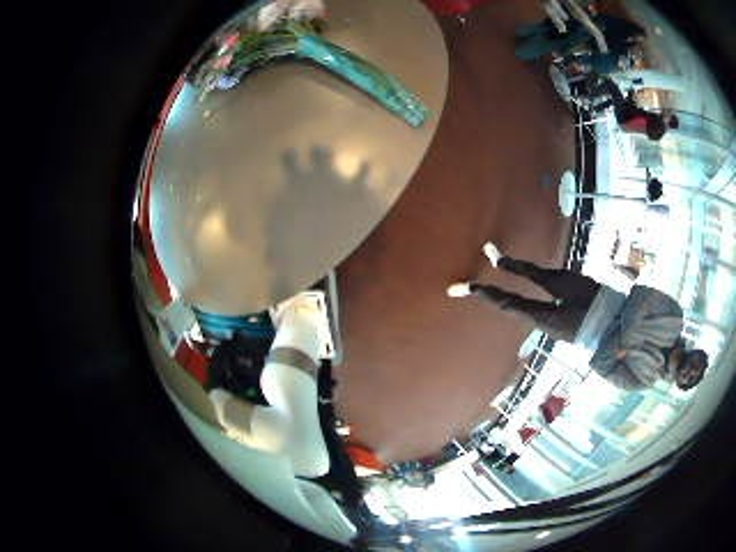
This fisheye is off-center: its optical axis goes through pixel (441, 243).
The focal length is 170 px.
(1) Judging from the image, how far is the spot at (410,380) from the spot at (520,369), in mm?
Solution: 2288 mm
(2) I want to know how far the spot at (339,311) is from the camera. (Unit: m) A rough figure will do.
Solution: 0.97 m
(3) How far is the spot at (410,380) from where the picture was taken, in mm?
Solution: 1360 mm
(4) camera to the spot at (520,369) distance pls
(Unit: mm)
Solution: 2506 mm
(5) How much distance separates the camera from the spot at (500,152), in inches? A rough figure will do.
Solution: 51 in
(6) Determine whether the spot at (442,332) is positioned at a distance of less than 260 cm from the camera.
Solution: yes
